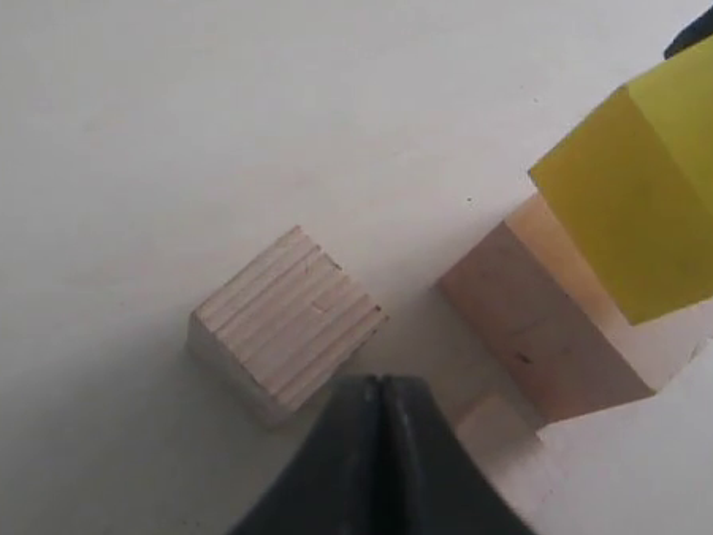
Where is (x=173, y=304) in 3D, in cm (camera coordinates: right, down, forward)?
(-7.3, 1.5, 31.3)

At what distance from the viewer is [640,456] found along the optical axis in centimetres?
33.8

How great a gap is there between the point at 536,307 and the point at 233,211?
132mm

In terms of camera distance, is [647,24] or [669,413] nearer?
[669,413]

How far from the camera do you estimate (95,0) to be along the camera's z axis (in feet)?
1.144

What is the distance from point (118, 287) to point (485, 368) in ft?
0.508

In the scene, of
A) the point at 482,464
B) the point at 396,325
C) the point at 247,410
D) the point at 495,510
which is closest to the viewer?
the point at 495,510

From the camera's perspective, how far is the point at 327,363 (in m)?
0.268

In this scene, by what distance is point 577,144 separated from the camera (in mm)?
227

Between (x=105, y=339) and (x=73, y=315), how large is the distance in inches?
0.60

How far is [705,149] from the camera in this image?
0.204 m

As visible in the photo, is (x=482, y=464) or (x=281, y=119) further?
(x=281, y=119)

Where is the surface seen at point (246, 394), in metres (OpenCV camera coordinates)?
(-0.040, 0.046, 0.289)

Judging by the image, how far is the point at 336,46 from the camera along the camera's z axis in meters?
0.369

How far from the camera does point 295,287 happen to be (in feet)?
0.900

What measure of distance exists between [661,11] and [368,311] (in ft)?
0.890

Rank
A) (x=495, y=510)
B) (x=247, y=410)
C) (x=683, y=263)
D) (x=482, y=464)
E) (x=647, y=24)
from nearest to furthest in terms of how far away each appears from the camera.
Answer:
(x=495, y=510) < (x=683, y=263) < (x=482, y=464) < (x=247, y=410) < (x=647, y=24)

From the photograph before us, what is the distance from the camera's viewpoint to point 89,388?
29.7 centimetres

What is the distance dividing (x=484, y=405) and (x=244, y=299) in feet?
0.316

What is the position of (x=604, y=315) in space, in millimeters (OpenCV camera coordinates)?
(85, 16, 266)

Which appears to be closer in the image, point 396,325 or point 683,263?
point 683,263

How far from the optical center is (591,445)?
0.335 metres
